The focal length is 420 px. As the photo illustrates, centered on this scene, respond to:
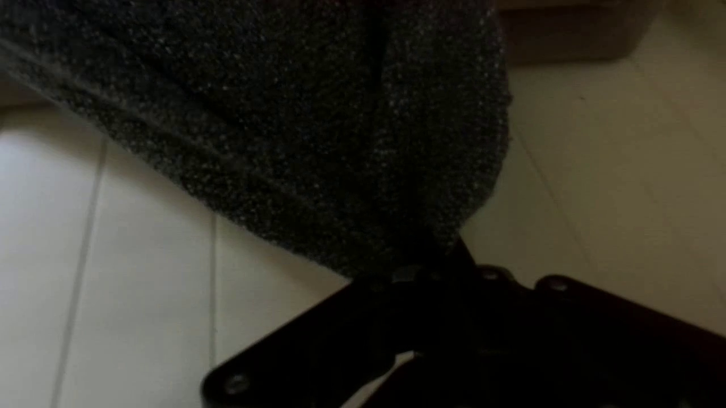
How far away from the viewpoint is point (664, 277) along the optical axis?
281 millimetres

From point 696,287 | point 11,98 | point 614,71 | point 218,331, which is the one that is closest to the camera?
point 218,331

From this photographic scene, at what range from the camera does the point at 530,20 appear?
1.136ft

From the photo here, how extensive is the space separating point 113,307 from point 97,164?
12.1 cm

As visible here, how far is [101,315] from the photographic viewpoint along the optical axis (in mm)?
251

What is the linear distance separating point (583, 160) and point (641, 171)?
4.4 cm

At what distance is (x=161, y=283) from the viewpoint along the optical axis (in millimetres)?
264

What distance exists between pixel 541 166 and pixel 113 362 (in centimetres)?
32.3

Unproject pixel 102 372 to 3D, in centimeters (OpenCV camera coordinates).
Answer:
(-14.8, 9.4, 23.4)

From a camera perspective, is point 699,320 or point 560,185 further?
point 560,185

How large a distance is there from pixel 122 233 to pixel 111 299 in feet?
0.155

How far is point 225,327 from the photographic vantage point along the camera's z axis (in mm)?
251

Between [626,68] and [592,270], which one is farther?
[626,68]

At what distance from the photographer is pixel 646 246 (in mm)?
294

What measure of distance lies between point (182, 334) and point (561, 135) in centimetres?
32.3

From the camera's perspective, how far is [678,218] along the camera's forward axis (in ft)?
1.006

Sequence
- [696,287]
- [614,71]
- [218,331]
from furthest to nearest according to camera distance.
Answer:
[614,71] → [696,287] → [218,331]

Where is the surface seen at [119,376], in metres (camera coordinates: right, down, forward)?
(-0.138, 0.096, 0.234)

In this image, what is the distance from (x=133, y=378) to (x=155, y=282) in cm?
5.7

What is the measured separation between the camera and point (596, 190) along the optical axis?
1.052 feet

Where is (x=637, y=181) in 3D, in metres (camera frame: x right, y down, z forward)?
(0.213, -0.020, 0.326)

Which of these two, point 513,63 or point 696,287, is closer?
point 696,287

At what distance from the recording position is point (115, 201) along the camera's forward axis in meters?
0.298
